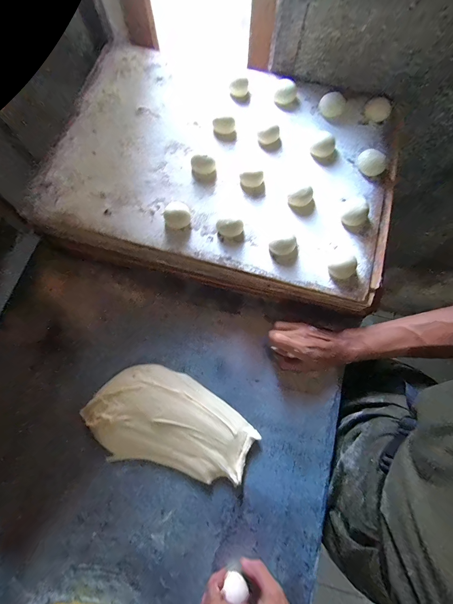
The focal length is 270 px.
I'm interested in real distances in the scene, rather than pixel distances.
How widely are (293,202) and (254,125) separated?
0.188 m

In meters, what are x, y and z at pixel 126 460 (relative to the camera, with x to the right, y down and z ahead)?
(-0.160, 0.254, 0.435)

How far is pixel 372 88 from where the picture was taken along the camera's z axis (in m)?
0.539

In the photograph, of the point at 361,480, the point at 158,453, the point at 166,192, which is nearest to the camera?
the point at 361,480

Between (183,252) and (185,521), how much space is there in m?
0.415

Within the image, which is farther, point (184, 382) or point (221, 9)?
point (221, 9)

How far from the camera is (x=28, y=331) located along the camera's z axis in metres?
0.488

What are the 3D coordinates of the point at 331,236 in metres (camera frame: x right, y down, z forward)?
(0.174, -0.108, 0.448)

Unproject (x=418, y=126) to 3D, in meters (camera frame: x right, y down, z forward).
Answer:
(0.412, -0.375, 0.580)

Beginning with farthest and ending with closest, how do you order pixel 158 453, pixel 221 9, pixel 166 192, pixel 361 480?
pixel 221 9, pixel 166 192, pixel 158 453, pixel 361 480

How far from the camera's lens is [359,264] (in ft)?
1.427

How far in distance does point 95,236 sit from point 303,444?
19.53 inches

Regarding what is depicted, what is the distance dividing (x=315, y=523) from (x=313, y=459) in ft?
0.285

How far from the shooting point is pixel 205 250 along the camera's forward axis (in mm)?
442

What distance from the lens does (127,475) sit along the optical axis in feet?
1.416

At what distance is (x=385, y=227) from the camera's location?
457 mm

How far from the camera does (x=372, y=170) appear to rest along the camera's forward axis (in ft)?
1.545

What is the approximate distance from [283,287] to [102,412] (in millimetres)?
354

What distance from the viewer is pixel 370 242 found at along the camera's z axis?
447mm

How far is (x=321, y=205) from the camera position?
46.9 cm

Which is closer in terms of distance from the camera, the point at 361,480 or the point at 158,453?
the point at 361,480

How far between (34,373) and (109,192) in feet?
1.110

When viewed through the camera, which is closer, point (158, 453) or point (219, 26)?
point (158, 453)
